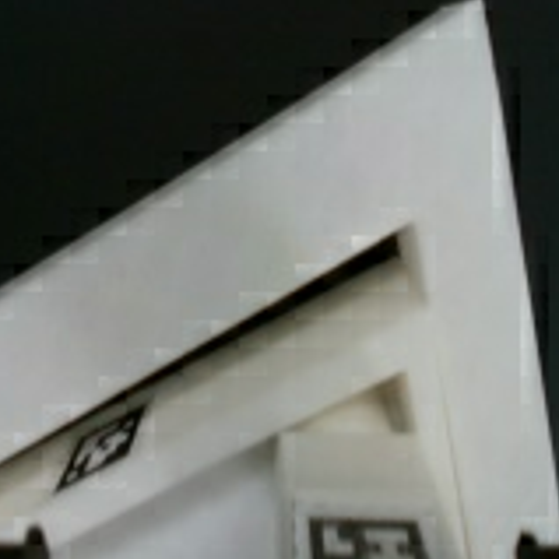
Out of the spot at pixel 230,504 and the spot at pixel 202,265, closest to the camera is the spot at pixel 202,265.
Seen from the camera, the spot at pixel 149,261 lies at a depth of five inches.
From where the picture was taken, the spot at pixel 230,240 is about five inches away.
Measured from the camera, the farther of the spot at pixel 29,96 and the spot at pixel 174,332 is the spot at pixel 29,96.
